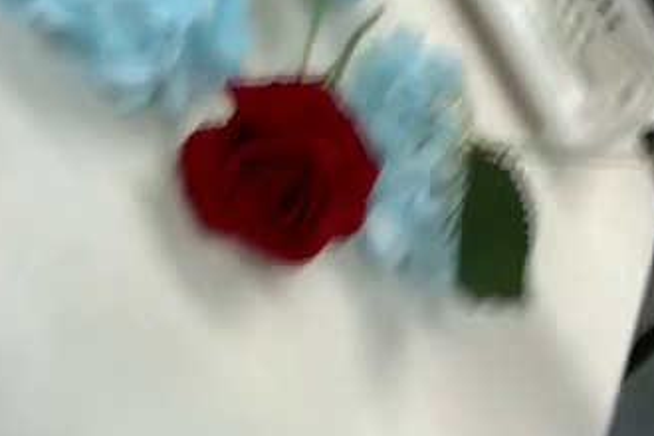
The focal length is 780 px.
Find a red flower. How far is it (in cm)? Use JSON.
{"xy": [284, 169], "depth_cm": 35.4}
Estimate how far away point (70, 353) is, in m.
0.29
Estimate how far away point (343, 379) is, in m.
0.41
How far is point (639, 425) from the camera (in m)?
2.50
